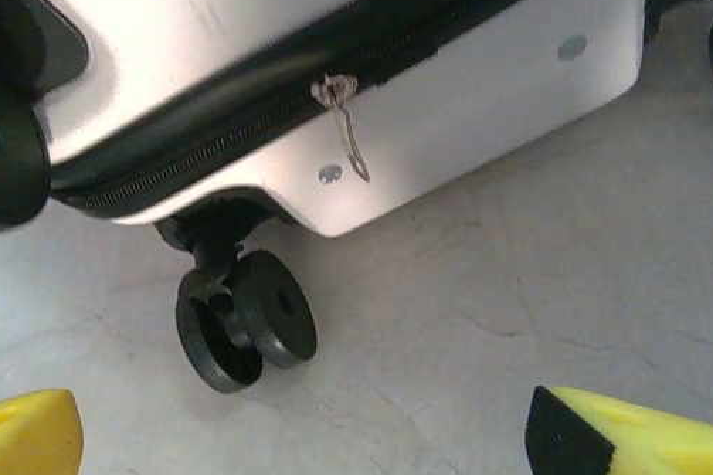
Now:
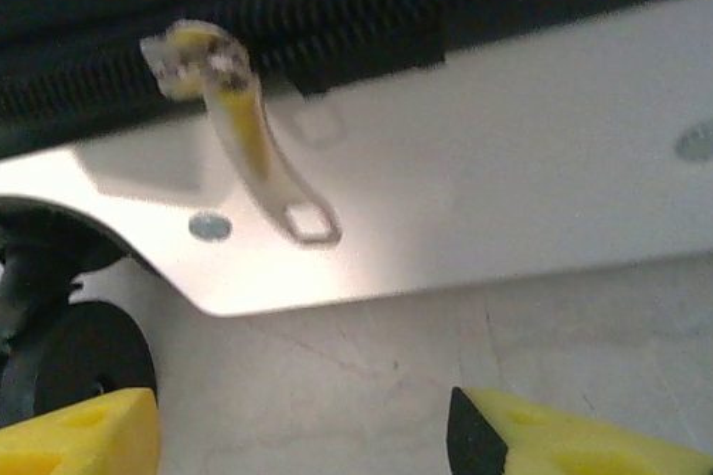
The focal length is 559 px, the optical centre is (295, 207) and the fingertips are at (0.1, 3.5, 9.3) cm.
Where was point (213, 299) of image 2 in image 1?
[330, 226]
